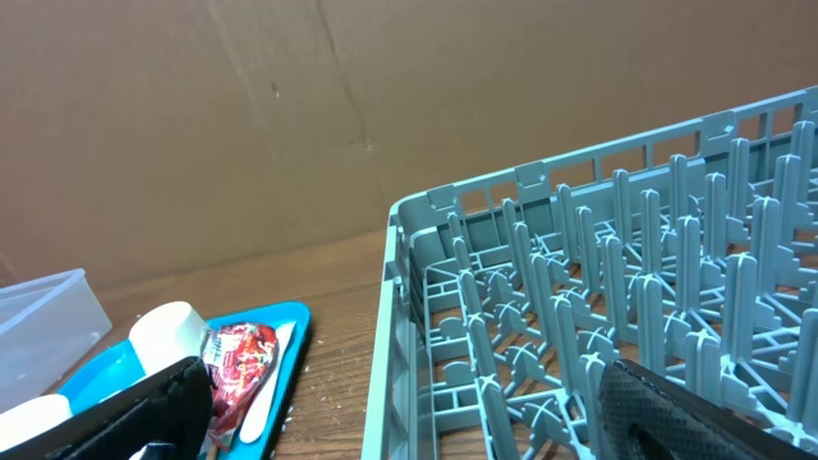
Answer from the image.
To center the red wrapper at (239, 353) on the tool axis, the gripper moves 15.8 centimetres left and 19.8 centimetres down.
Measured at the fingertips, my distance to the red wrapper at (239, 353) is 34.4 centimetres.
